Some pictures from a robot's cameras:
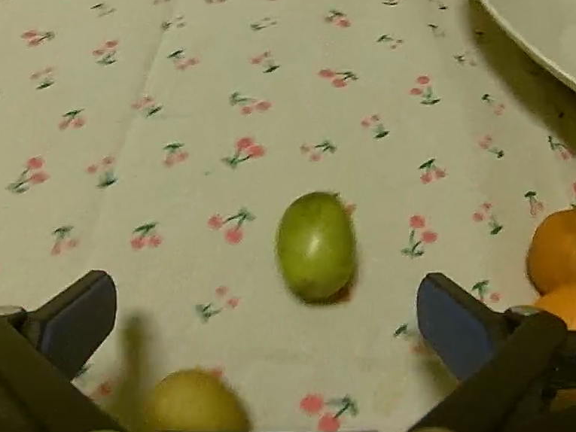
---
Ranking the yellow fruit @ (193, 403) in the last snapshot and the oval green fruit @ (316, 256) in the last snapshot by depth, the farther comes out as the oval green fruit.
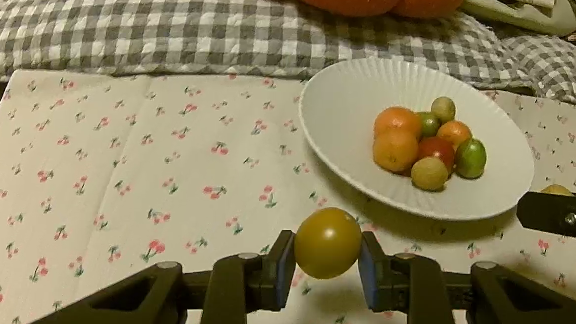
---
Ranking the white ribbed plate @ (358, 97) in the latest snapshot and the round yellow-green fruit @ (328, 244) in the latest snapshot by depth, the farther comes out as the white ribbed plate.
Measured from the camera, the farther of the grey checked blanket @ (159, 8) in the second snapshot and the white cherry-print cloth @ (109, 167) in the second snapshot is the grey checked blanket.
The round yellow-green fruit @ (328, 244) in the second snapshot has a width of 3.0 centimeters.
